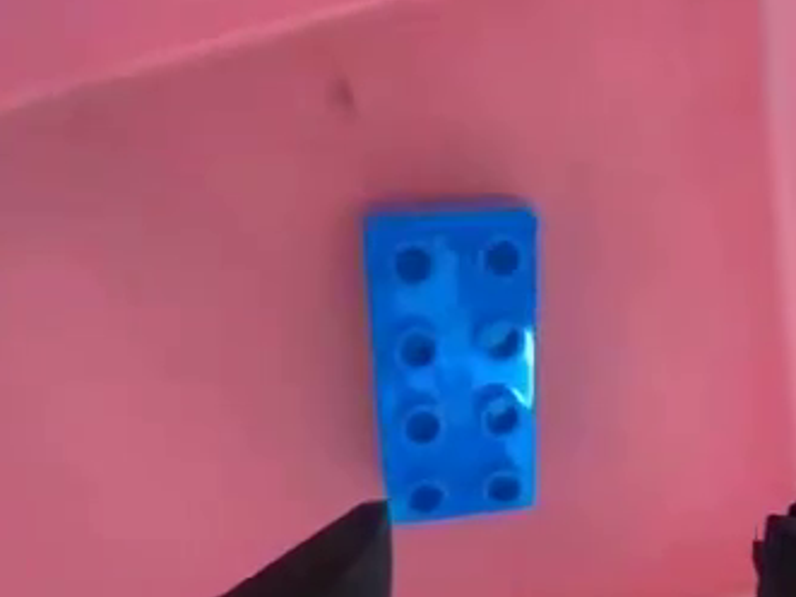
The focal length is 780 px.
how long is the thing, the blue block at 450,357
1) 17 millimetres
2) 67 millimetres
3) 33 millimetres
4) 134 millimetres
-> 2
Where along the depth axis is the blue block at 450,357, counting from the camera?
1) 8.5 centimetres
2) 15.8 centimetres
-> 2
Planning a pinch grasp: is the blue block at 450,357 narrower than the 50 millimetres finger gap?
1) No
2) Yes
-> 2
